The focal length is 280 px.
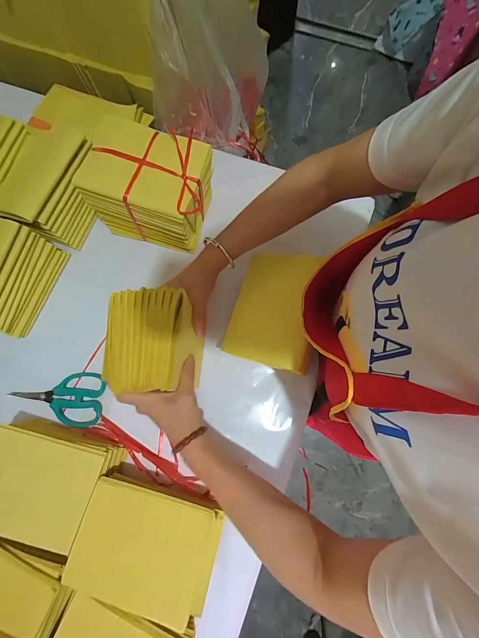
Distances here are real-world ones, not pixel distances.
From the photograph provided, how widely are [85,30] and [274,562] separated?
0.842 meters

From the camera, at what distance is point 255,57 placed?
759 millimetres

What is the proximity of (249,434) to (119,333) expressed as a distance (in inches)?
10.39

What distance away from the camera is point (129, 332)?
308mm

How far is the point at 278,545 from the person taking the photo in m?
0.281

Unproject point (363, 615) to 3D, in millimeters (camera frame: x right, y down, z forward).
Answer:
(99, 237, 225)

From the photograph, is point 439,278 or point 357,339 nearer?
point 439,278

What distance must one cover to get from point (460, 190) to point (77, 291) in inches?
35.82

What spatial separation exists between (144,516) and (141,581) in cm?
7.8

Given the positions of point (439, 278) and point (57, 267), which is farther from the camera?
point (57, 267)

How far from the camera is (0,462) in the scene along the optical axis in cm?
37.1

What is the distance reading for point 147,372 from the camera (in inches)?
11.87

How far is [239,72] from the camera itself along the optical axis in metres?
0.734

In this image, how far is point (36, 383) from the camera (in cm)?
78.2

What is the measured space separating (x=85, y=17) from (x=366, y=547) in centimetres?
83.5

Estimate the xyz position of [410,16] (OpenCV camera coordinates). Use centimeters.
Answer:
(94.2, -166.9, 154.8)

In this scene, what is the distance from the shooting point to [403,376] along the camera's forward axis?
195 mm

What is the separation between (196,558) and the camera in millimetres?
409

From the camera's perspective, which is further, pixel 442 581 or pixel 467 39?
pixel 467 39

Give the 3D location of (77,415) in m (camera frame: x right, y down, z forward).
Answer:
(-0.263, 0.157, 0.457)

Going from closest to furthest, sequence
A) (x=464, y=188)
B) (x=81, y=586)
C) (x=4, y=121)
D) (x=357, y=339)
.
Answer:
(x=464, y=188) < (x=357, y=339) < (x=81, y=586) < (x=4, y=121)

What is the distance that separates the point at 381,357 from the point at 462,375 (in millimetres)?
53

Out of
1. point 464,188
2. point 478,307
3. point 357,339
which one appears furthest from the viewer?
point 357,339
